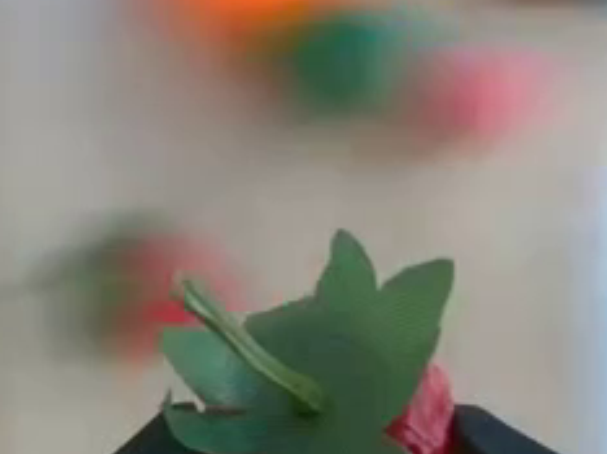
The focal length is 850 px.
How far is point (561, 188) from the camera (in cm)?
25.0
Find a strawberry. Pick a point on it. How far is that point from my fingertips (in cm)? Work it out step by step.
Where the fingertips would meet: pixel (346, 444), depth ≈ 10.9 cm
Strawberry: pixel (315, 434), depth ≈ 9.0 cm
Forward = object depth − fingertip depth = 9.0 − 10.9 = -1.9 cm
Right of the fingertips ≈ -0.5 cm
Down from the fingertips ≈ -0.4 cm
Total distance = √(forward² + right² + down²) = √((-1.9)² + (-0.5)² + (-0.4)²) = 2.0 cm
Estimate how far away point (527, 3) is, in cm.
26.1
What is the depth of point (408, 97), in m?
0.25
